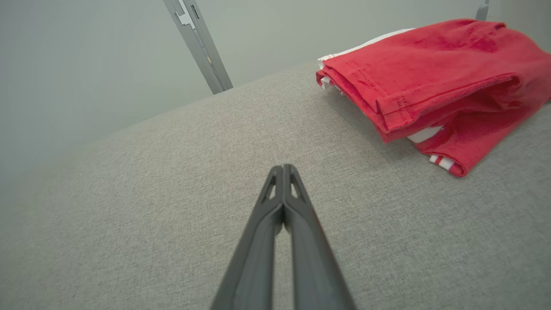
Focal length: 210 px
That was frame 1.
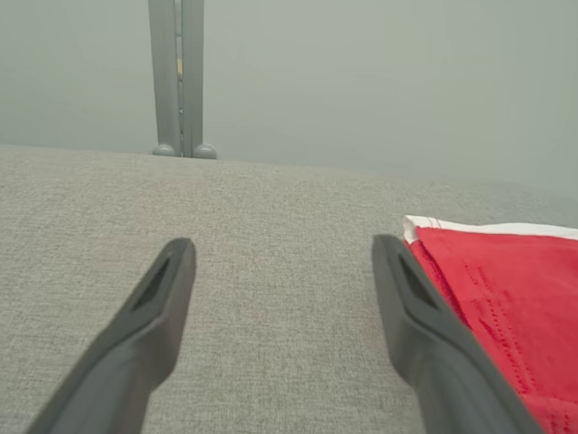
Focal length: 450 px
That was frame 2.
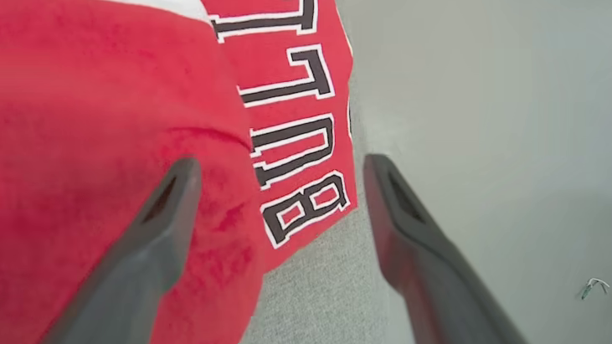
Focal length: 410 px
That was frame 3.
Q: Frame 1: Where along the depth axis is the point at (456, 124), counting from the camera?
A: About 0.173 m.
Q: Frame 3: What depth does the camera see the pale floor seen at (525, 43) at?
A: That's 1.097 m.
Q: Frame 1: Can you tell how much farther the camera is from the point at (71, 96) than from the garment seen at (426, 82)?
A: The point at (71, 96) is 0.476 m farther back.
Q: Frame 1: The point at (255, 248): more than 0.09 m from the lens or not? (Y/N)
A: N
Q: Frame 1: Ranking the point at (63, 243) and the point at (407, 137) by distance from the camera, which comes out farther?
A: The point at (63, 243) is further.
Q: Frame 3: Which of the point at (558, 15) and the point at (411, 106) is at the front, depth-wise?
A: The closer one is the point at (411, 106).
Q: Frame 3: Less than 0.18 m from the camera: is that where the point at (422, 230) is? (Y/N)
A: Y
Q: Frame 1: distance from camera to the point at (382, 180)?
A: 0.174 m, roughly.
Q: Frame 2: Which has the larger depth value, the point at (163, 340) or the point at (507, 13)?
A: Probably the point at (507, 13).
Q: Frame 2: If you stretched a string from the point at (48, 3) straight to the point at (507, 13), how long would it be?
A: Around 0.653 m.
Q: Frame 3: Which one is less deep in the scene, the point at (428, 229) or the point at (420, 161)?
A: I'd say the point at (428, 229).
